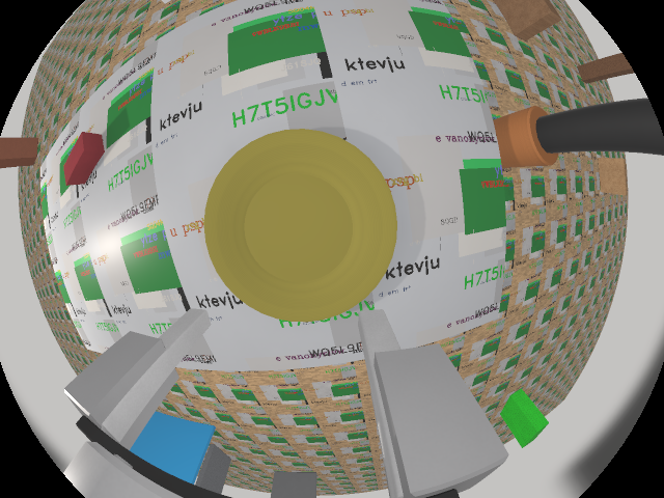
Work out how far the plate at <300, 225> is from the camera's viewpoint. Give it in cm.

about 21.5cm

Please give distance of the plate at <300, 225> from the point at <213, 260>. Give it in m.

about 0.102m

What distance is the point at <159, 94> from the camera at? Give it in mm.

about 170mm

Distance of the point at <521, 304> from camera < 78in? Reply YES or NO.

YES

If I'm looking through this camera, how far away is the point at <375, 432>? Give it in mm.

about 1275mm

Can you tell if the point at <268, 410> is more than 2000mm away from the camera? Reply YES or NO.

NO

